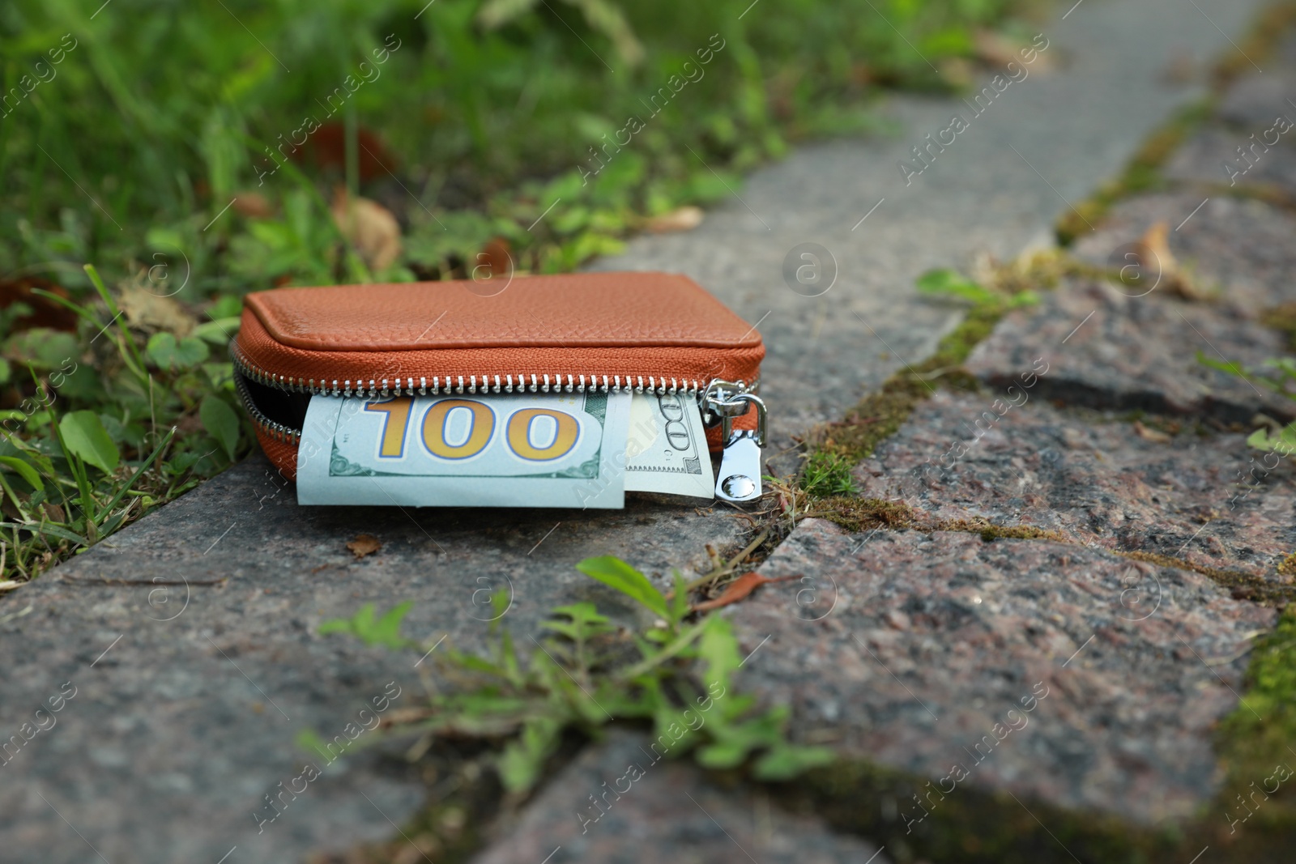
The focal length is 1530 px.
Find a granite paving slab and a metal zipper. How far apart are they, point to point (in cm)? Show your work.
Granite paving slab: at (1002, 663), depth ~ 26.7 cm
Metal zipper: at (385, 388), depth ~ 30.8 cm
Gap across the image ~ 12.5 cm
Depth gap = 30.8 - 26.7 = 4.1 cm
Total distance = sqrt(gap across the image**2 + depth gap**2) = sqrt(12.5**2 + 4.1**2) = 13.2 cm
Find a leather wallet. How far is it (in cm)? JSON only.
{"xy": [496, 346], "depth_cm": 31.0}
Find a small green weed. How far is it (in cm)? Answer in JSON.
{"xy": [599, 686], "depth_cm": 26.3}
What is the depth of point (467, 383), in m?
0.307
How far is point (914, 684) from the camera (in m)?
0.263
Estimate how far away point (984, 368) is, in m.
0.381
